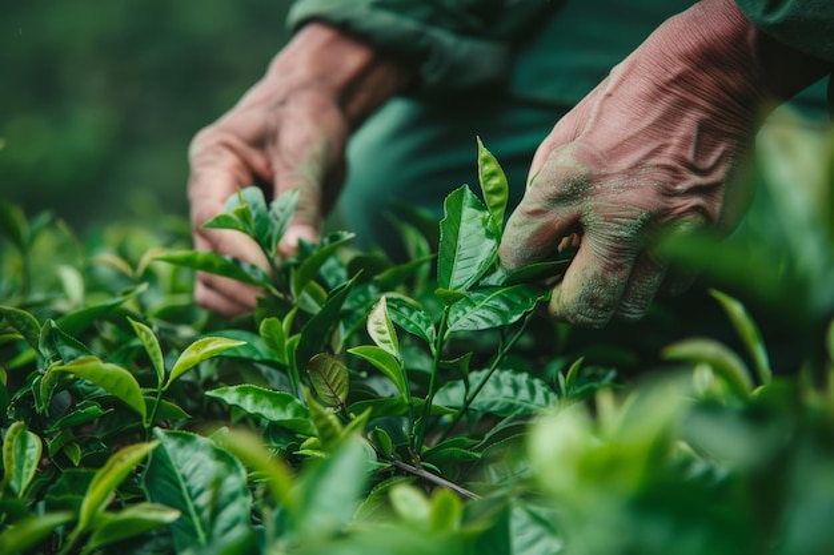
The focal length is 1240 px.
- What distance separates the plant stem at 432,382 from the camera? (in m) Roughly is fine. Tell me briefly.
- The plant stem at 432,382 sits 0.66m from the camera.
- Is the tea leaf at 501,393 nearer than 0.6m to the camera or not?
- nope
- Give the 3D distance separating point 641,193 and the tea leaf at 501,393. (in m) Roughly is fine. Use a full sentence.
- In the real scene, point 641,193 and the tea leaf at 501,393 are separated by 0.15m, point to point.
- Estimate depth: point 641,193. (in m) Roughly is fine. Tell me briefly.
- Point 641,193 is at a depth of 0.75m.
- From the camera's point of view, is point 668,69 more than 2m away?
- nope
- depth of point 513,297
(in m) Roughly is fine. Answer in a sentence.
- The distance from the camera to point 513,297 comes out to 0.70m.
